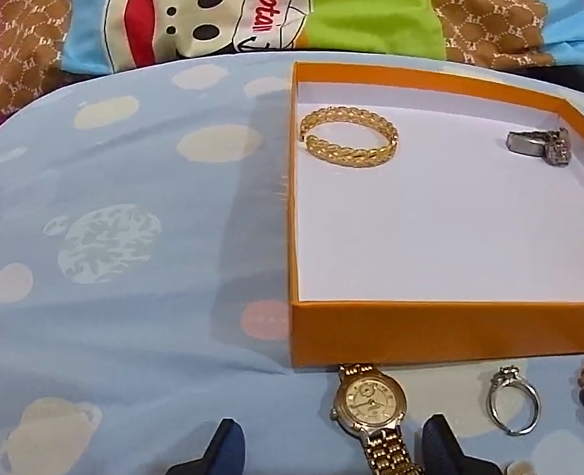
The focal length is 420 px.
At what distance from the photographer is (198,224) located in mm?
188

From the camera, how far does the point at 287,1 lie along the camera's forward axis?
399 millimetres

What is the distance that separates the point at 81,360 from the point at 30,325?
0.035 m

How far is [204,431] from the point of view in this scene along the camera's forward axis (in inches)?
4.64

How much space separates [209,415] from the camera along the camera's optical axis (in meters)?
0.122

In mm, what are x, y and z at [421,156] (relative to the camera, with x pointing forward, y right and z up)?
(232, 73, 49)

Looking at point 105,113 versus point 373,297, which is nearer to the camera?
point 373,297

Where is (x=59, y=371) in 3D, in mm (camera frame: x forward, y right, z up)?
(132, -88, -45)

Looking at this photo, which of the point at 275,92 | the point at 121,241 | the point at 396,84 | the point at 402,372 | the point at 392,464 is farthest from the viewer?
the point at 275,92

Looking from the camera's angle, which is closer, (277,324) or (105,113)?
(277,324)

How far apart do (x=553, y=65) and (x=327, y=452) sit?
1.635 ft

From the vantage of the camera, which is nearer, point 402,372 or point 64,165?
point 402,372

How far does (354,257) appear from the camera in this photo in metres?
0.170

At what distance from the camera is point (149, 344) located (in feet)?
0.464

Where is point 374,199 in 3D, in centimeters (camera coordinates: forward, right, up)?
(19.9, 3.9, 1.9)

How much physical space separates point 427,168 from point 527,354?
12.3 centimetres

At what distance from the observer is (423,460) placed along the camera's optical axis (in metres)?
0.103

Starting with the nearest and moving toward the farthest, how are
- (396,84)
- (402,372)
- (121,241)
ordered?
1. (402,372)
2. (121,241)
3. (396,84)

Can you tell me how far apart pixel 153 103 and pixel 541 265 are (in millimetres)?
274

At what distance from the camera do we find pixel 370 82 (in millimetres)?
270

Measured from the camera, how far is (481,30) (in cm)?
41.2

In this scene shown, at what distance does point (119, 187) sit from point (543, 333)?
207mm

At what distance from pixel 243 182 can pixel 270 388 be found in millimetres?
113
